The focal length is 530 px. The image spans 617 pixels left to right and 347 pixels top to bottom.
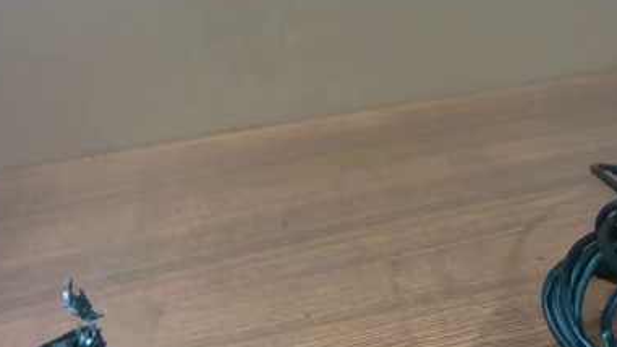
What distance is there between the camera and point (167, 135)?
630 millimetres

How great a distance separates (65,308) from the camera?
15.70 inches

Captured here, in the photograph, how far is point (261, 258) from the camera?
16.14 inches

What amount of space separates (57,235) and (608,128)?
529 millimetres

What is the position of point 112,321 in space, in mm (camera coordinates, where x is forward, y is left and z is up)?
(377, 133, -102)

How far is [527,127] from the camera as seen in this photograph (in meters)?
0.53

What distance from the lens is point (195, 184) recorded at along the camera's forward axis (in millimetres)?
532

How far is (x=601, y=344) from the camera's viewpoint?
284mm

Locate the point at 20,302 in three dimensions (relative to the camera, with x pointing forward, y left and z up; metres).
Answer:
(0.414, 0.212, -0.096)

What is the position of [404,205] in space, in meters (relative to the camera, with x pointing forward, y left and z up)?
(0.441, -0.082, -0.027)

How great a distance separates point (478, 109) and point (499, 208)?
7.88 inches

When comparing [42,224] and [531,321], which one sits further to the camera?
[42,224]

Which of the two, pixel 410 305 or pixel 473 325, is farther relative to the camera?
pixel 410 305

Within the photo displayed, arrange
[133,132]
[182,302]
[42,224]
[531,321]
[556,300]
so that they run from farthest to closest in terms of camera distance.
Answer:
1. [133,132]
2. [42,224]
3. [182,302]
4. [531,321]
5. [556,300]

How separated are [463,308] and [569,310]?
0.237ft

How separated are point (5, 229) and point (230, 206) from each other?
21.1 centimetres

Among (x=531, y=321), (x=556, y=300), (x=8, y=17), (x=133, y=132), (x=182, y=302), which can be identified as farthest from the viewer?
(x=133, y=132)

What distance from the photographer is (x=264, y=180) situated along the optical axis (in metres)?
0.52

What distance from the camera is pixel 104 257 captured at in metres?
0.45

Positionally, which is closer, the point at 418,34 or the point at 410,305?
the point at 410,305

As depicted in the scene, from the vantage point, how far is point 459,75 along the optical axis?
0.62 meters

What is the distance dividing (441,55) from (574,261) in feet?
1.21

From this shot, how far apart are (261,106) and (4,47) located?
0.874ft
